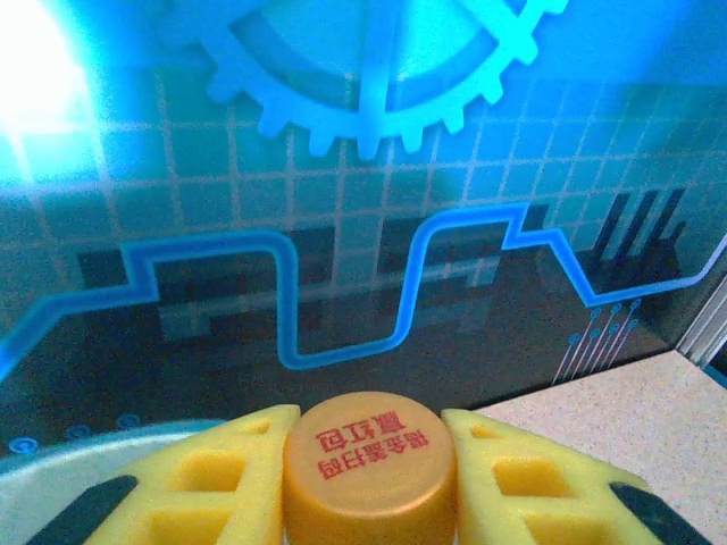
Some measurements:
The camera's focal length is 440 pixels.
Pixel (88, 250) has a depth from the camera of 28 cm.
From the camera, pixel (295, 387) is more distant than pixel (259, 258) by 9 cm.
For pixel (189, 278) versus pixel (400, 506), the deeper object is pixel (189, 278).
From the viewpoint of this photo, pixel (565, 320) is 54 cm away.
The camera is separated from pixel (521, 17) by 30 cm.
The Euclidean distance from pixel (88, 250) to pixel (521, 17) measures 33 cm.
